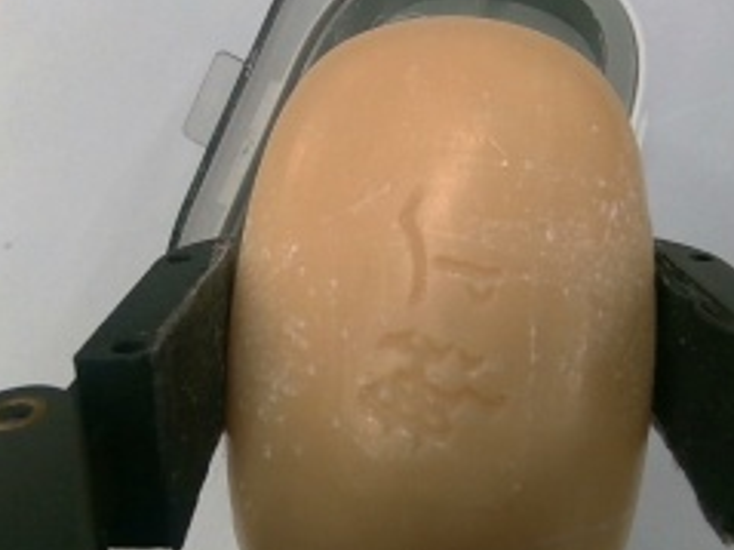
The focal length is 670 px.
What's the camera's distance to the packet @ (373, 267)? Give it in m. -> Can't see any packet
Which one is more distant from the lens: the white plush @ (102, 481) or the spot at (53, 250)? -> Not in view
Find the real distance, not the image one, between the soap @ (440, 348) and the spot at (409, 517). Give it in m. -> About 0.020 m
